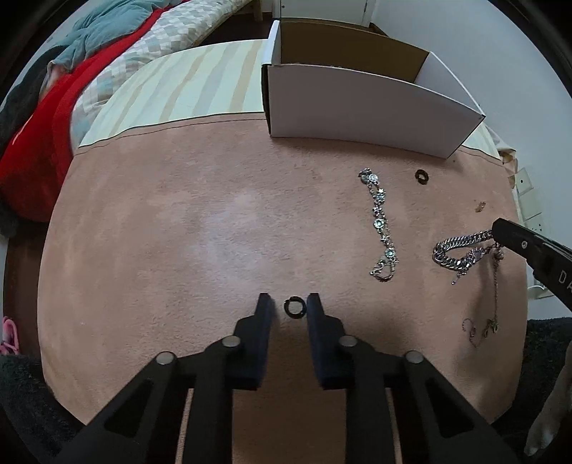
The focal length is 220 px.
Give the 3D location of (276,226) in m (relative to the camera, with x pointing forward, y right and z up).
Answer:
(0.144, -0.007, 0.010)

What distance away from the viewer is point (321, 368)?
70mm

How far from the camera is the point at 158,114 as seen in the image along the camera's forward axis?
0.593ft

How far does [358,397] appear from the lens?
0.167 ft

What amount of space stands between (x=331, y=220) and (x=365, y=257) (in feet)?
0.11

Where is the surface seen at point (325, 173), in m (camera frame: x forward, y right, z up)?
(0.158, 0.028, 0.051)

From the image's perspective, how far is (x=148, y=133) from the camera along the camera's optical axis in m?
0.17

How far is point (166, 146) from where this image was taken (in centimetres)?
16.6

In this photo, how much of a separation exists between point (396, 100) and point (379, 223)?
0.305 feet

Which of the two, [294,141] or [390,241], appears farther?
[294,141]

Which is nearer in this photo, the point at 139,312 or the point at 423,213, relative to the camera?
the point at 139,312

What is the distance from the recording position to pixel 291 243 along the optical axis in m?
0.14

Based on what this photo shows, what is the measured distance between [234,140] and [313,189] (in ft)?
0.26

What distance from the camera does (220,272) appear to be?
0.443 ft

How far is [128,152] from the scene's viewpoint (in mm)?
166

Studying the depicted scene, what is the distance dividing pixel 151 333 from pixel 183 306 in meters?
0.04

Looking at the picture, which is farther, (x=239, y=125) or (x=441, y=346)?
(x=239, y=125)

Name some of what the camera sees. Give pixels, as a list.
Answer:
- small black ring (294, 307)
- jewelled bracelet (380, 221)
